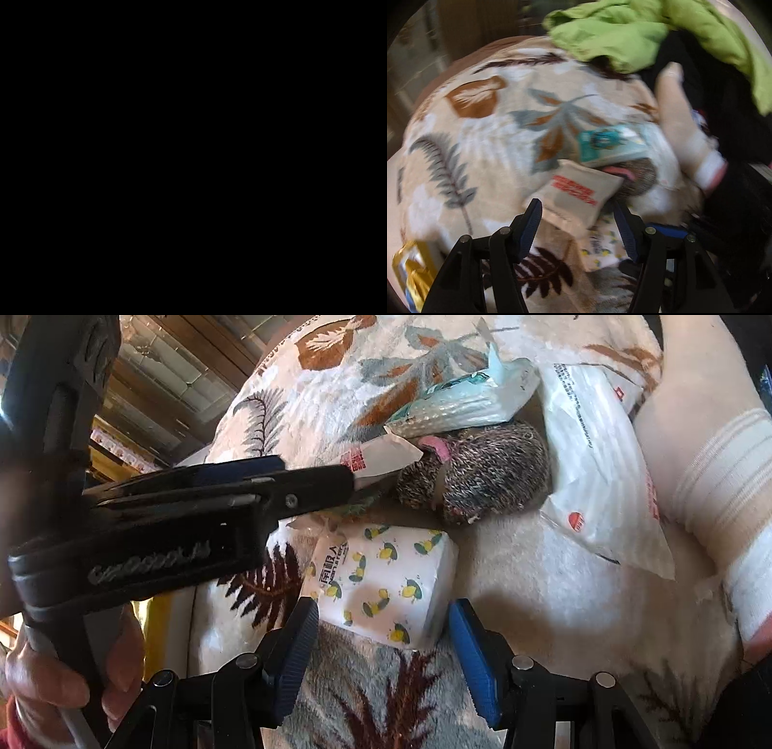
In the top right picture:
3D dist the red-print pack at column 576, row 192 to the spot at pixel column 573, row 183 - 1.2 cm
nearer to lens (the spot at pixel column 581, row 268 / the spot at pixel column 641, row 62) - The spot at pixel column 581, row 268
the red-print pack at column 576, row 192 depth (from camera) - 13.6 cm
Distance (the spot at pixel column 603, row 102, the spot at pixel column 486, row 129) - 18.9 cm
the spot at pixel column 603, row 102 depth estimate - 23.4 cm
